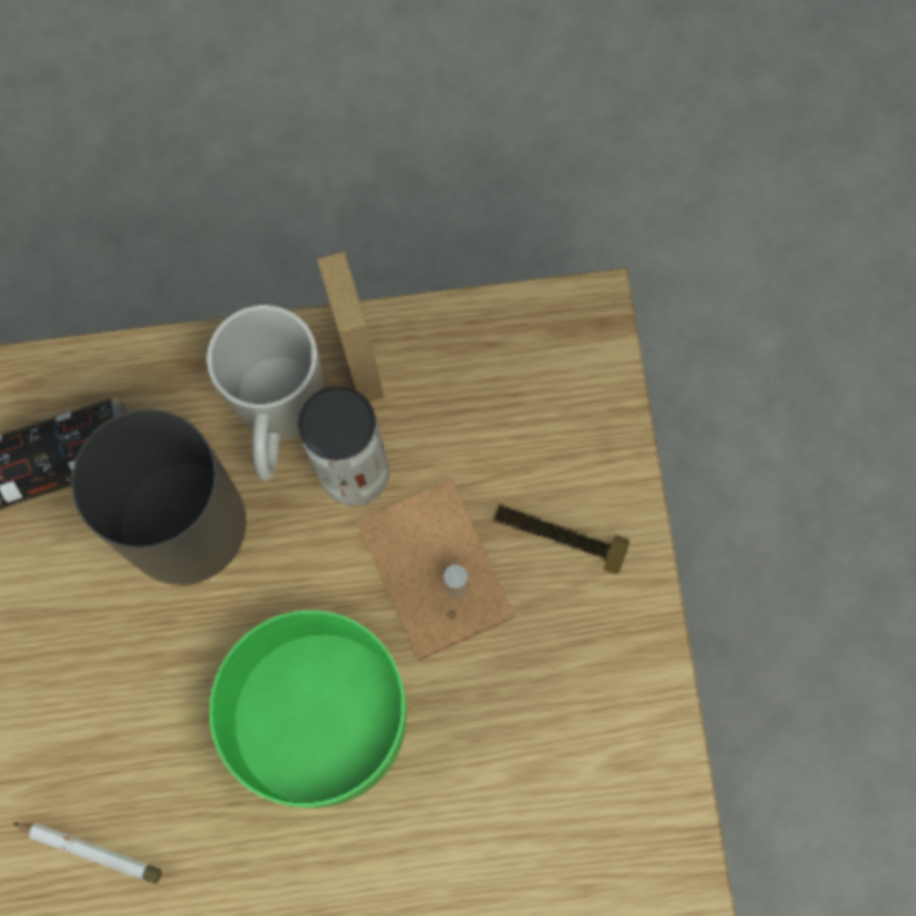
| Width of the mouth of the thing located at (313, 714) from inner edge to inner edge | 12.9 centimeters |
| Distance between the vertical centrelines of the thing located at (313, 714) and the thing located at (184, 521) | 18.1 centimeters |
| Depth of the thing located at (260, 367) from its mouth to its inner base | 8.9 centimeters |
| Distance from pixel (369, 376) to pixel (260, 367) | 10.6 centimeters |
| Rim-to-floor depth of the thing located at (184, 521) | 12.7 centimeters |
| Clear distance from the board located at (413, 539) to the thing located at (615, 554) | 1.4 centimeters |
